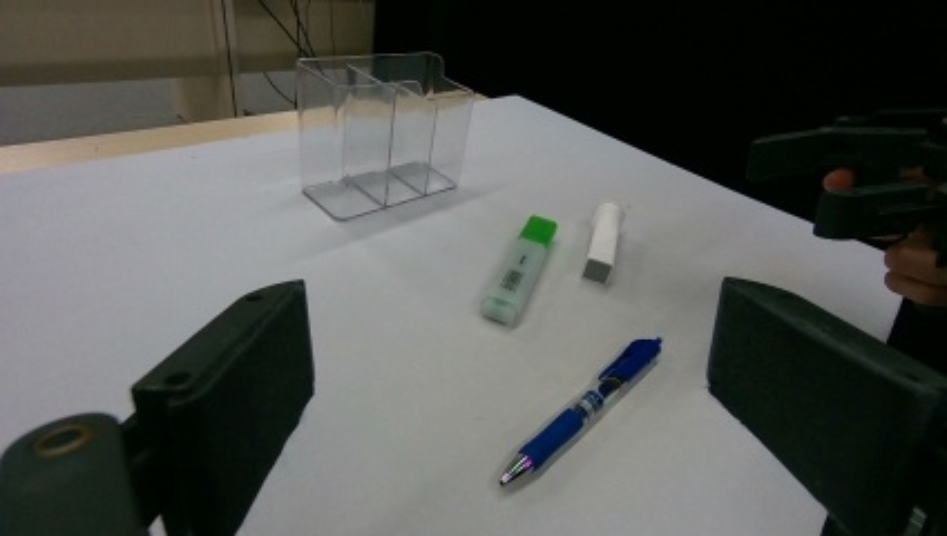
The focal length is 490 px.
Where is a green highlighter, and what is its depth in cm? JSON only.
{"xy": [503, 300], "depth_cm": 29.7}
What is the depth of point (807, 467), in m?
0.072
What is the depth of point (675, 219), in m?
0.462
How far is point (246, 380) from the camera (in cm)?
7.4
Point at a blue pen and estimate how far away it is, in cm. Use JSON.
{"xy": [642, 351], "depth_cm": 28.5}
